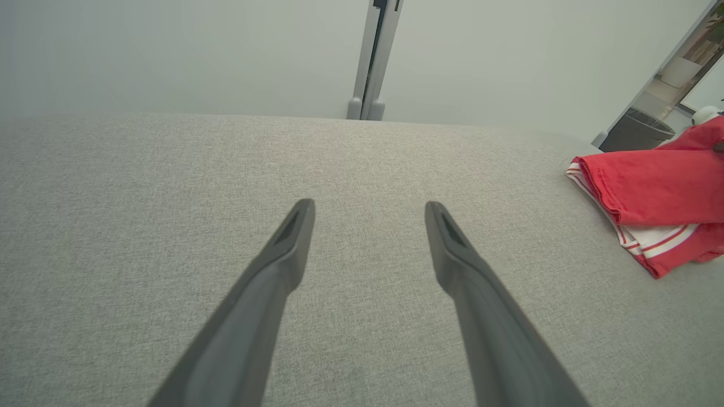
**Question:** Of the spot at pixel column 490, row 176 and the spot at pixel column 120, row 254, which lies nearer to the camera?
**Answer:** spot at pixel column 120, row 254

**Question:** Give an estimate of the distance between the spot at pixel column 96, row 251 and the spot at pixel column 604, row 243. I need it in cm. Just the number.
**Answer:** 52.4

**Question:** Using depth, how far is the spot at pixel column 667, row 304 from the spot at pixel column 206, row 268? I need it in cm. Just the number.
**Answer:** 47.6

**Question:** Please compute the straight-line distance between the spot at pixel column 160, row 183 and the spot at pixel column 490, row 176. I need it in cm. Just the number.
**Answer:** 39.2

**Question:** How much deeper does the spot at pixel column 604, row 243 sit in the image than the spot at pixel column 96, row 251? I need it in cm. Just the number.
**Answer:** 12.8

**Question:** Does the spot at pixel column 667, row 304 sit beyond the 10 centimeters mark from the camera?
**Answer:** Yes.

**Question:** I'd like the distance from the camera to the spot at pixel column 160, row 183. I need it in cm. Just the number.
**Answer:** 26.1

**Question:** Distance of the spot at pixel column 206, row 268 from camera < 33 centimeters?
**Answer:** Yes.

